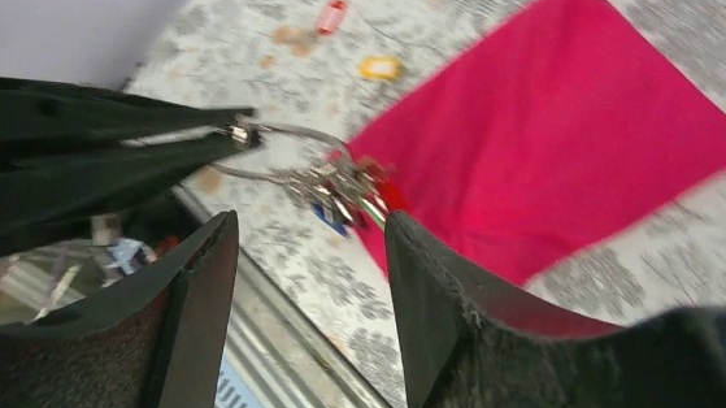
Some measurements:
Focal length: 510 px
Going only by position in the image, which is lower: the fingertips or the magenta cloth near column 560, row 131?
the fingertips
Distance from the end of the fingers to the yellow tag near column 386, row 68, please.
42.2 centimetres
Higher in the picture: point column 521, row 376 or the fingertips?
the fingertips
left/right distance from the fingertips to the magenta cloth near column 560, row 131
right 20.5 centimetres
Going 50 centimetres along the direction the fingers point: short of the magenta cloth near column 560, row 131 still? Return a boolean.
false
